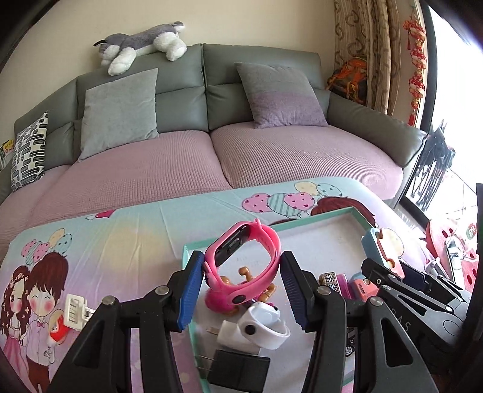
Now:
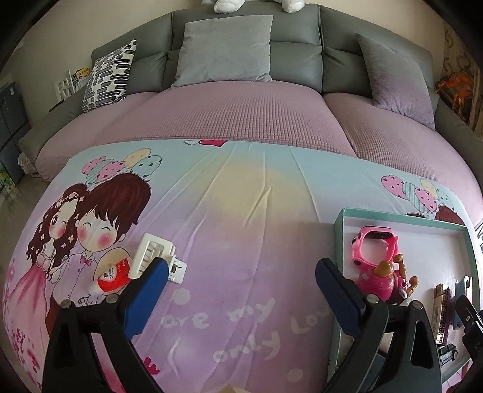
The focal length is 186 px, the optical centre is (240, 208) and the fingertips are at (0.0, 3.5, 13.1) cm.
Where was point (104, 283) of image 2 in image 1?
[54, 335]
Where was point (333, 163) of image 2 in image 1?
[193, 205]
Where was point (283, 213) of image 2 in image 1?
[150, 260]
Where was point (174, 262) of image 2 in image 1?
[85, 310]
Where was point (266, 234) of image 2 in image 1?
[140, 278]
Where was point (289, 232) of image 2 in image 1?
[156, 272]
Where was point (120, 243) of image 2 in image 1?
[58, 306]
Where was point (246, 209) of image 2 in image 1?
[126, 263]
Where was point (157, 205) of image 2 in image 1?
[74, 273]
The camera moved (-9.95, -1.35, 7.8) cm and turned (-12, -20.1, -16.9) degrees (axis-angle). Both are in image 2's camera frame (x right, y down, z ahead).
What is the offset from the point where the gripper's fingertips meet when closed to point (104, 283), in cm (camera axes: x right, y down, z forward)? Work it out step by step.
Same point in image 1: (54, 335)
Lens distortion: too large to triangulate
Depth by eye ≈ 15.2 cm
Right of the camera ≈ -15.0 cm
Down from the camera ≈ 8.3 cm
Offset = (right, down, depth) − fingertips = (-15.0, 8.3, 15.2) − (0.0, 3.5, 13.1) = (-15.0, 4.8, 2.1) cm
Between the fingers? no
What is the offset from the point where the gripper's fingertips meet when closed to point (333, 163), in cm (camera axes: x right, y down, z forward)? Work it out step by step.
Same point in image 1: (193, 205)
Lens distortion: too large to triangulate
Depth by eye ≈ 26.8 cm
Right of the camera ≈ 15.0 cm
Down from the camera ≈ -7.2 cm
Offset = (right, down, depth) − fingertips = (15.0, -7.2, 26.8) − (0.0, 3.5, 13.1) = (15.0, -10.7, 13.7) cm
Between the fingers? no
